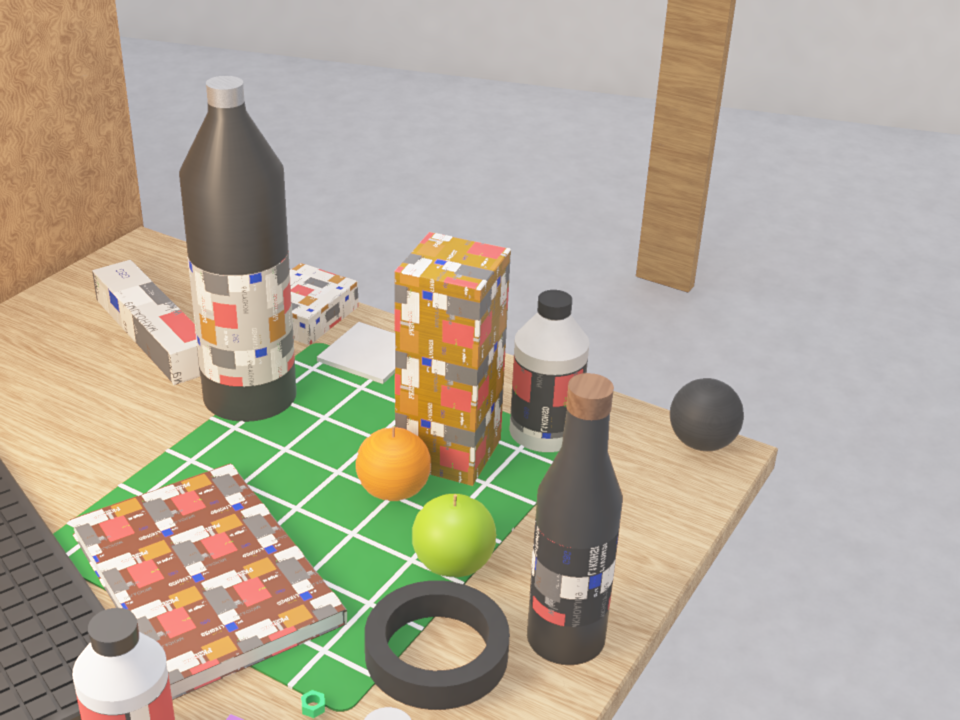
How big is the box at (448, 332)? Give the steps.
Actual size ≈ 21.2 cm
Edge pixels: (441, 477), (454, 237)
Apparent size = sqrt((454 - 441)^2 + (477 - 237)^2) = 240 px
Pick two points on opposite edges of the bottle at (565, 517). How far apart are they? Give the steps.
Actual size ≈ 5.8 cm
Edge pixels: (535, 515), (619, 522)
Apparent size = sqrt((619 - 535)^2 + (522 - 515)^2) = 84 px
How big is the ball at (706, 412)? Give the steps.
Actual size ≈ 6.5 cm
Edge pixels: (706, 378), (706, 451)
Apparent size = 451 - 378 = 73 px
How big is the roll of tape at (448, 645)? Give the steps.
Actual size ≈ 10.3 cm
Edge pixels: (365, 645), (508, 645)
Apparent size = 508 - 365 = 143 px
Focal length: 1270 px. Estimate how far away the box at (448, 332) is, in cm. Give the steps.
Depth = focal length * actual size / apparent size = 1270 * 21.2 / 240 = 112.2 cm
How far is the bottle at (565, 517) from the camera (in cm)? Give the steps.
Depth = focal length * actual size / apparent size = 1270 * 5.8 / 84 = 87.7 cm
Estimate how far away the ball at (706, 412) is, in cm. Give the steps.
Depth = focal length * actual size / apparent size = 1270 * 6.5 / 73 = 113.1 cm
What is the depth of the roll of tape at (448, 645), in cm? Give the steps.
Depth = focal length * actual size / apparent size = 1270 * 10.3 / 143 = 91.5 cm
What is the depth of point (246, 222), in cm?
106.2
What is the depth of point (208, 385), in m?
1.166
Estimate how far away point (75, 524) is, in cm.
102.3
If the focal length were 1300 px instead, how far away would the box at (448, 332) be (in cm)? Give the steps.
Depth = focal length * actual size / apparent size = 1300 * 21.2 / 240 = 114.8 cm
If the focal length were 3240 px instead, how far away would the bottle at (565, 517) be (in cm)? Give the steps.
Depth = focal length * actual size / apparent size = 3240 * 5.8 / 84 = 223.7 cm
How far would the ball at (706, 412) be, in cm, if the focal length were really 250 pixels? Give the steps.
Depth = focal length * actual size / apparent size = 250 * 6.5 / 73 = 22.3 cm
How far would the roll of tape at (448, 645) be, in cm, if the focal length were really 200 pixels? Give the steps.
Depth = focal length * actual size / apparent size = 200 * 10.3 / 143 = 14.4 cm
